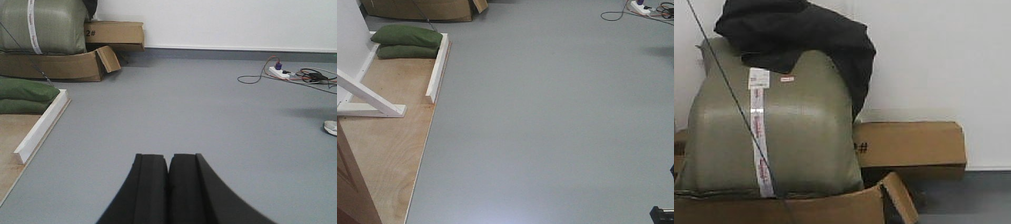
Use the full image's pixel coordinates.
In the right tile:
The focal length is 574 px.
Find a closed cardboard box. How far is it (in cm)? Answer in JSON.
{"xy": [909, 145], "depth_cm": 228.5}
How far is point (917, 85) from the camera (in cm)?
249.9
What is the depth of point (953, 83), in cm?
249.7
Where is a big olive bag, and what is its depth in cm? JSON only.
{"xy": [776, 122], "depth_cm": 198.0}
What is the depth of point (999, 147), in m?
2.585
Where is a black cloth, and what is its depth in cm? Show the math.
Location: (800, 30)
Edge pixels: (724, 5), (870, 76)
Apparent span = √((870 - 724)² + (76 - 5)²) = 162 px
True span ≈ 61.6 cm
Depth = focal length × true span / apparent span = 574 × 61.6 / 162 = 218.3 cm
